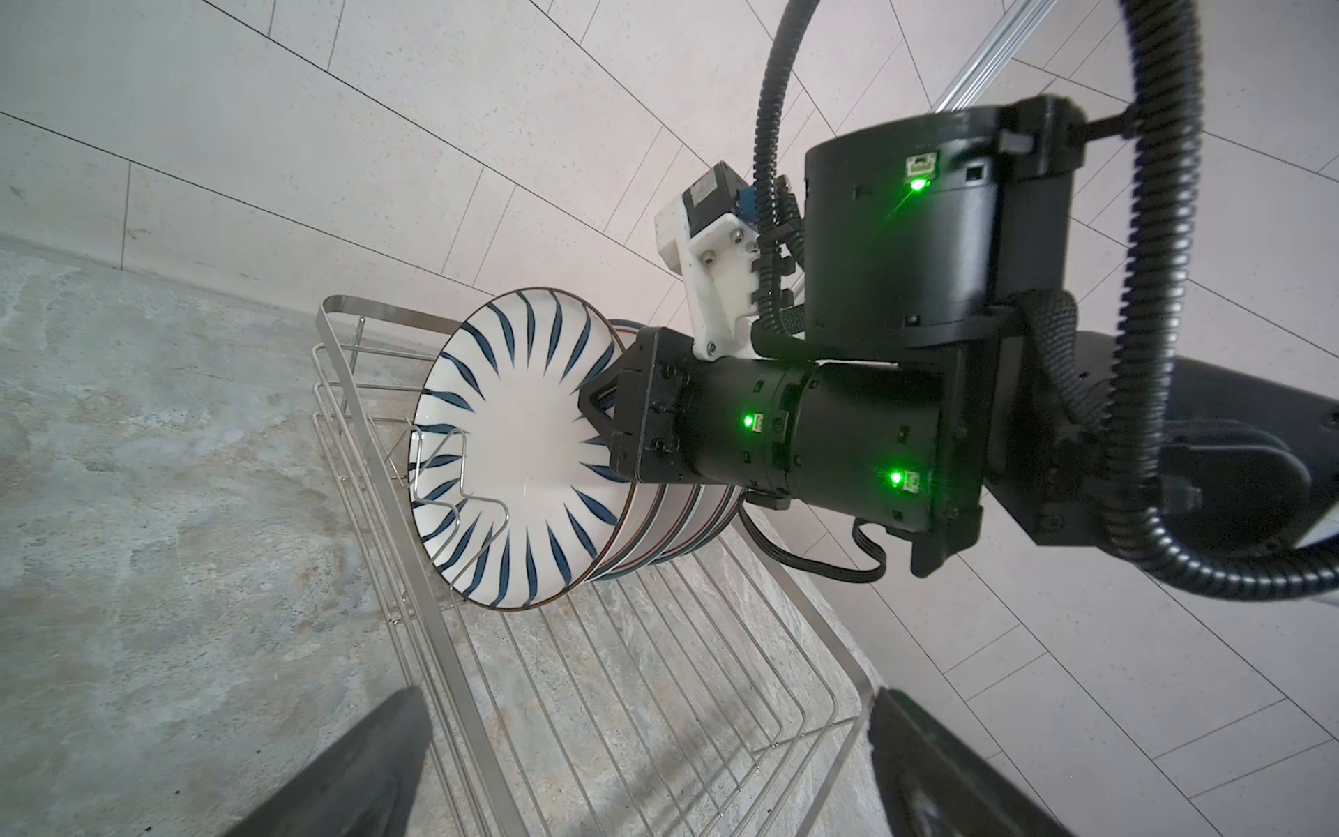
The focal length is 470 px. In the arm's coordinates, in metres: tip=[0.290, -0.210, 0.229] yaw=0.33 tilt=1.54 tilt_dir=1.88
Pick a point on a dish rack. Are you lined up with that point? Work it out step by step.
Dish rack: at (662, 704)
Going straight down, the gripper lands: below the picture
Gap right in the picture ≈ 0.165 m
Gap up in the picture ≈ 0.183 m
Picture right, in the arm's axes = (cos(yaw), sin(yaw)) = (cos(0.33), sin(0.33)) = (0.946, 0.324)
Picture up, in the arm's axes = (-sin(yaw), cos(yaw)) = (-0.324, 0.946)
Move = gap right * picture right + gap up * picture up = 0.165 * (0.946, 0.324) + 0.183 * (-0.324, 0.946) = (0.097, 0.227) m
Goal = tip + move = (0.290, -0.210) + (0.097, 0.227) = (0.387, 0.017) m
Length of the move = sqrt(0.097^2 + 0.227^2) = 0.247 m
Lined up (within 0.02 m)? 0.247 >= 0.02, so no
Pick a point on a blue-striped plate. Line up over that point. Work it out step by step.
Blue-striped plate: at (513, 367)
Going straight down, the gripper lands: below the picture
Gap right in the picture ≈ -0.060 m
Gap up in the picture ≈ 0.265 m
Picture right, in the arm's axes = (cos(yaw), sin(yaw)) = (cos(0.33), sin(0.33)) = (0.946, 0.324)
Picture up, in the arm's axes = (-sin(yaw), cos(yaw)) = (-0.324, 0.946)
Move = gap right * picture right + gap up * picture up = -0.060 * (0.946, 0.324) + 0.265 * (-0.324, 0.946) = (-0.143, 0.231) m
Goal = tip + move = (0.290, -0.210) + (-0.143, 0.231) = (0.147, 0.021) m
Length of the move = sqrt((-0.143)^2 + 0.231^2) = 0.272 m
Lined up before moving (within 0.02 m)? 0.272 >= 0.02, so no
